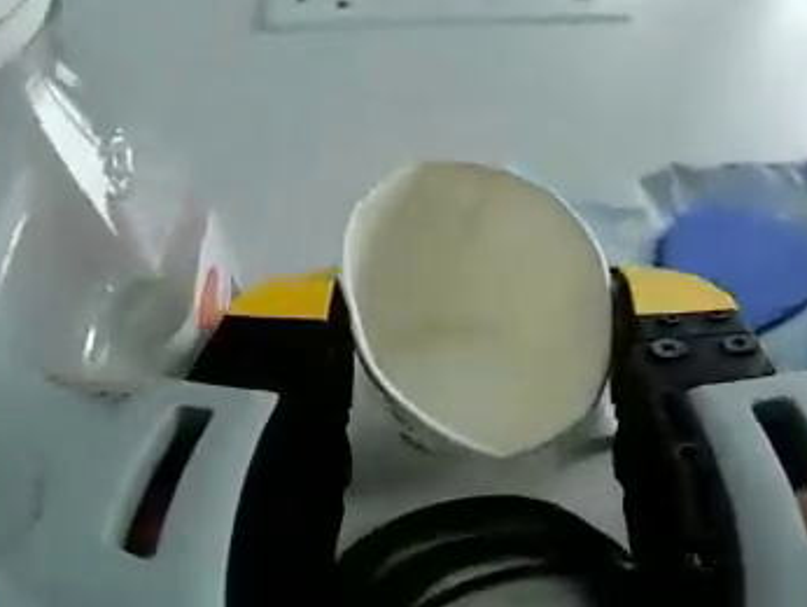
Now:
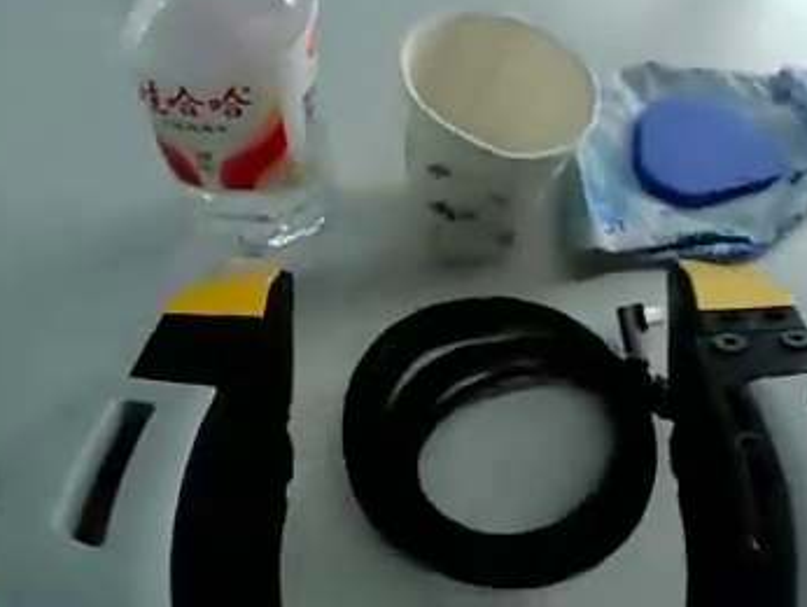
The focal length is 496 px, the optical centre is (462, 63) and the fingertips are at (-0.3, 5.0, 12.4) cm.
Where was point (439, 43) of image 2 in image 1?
[397, 209]
